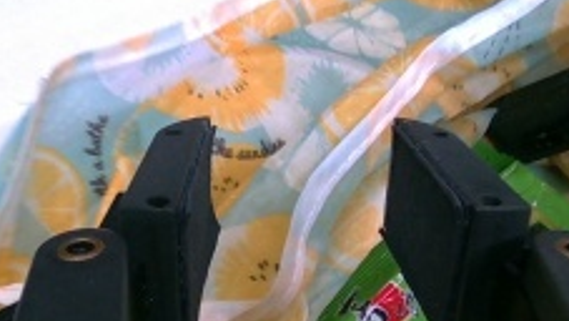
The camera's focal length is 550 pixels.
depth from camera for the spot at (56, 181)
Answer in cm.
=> 17.2
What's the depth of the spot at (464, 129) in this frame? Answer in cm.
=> 19.9
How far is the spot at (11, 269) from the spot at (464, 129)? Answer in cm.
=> 15.8
